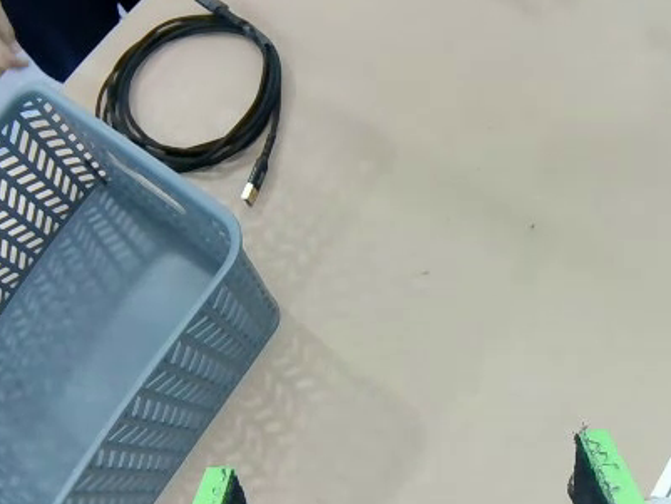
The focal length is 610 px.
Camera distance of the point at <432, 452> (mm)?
367mm.
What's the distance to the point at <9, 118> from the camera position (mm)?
373mm.
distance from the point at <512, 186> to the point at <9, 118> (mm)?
362mm.
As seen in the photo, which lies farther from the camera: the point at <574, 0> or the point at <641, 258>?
The point at <574, 0>.
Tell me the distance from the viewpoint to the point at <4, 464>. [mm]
406mm.
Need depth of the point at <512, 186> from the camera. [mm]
423mm.
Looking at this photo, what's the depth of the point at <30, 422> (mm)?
415mm.
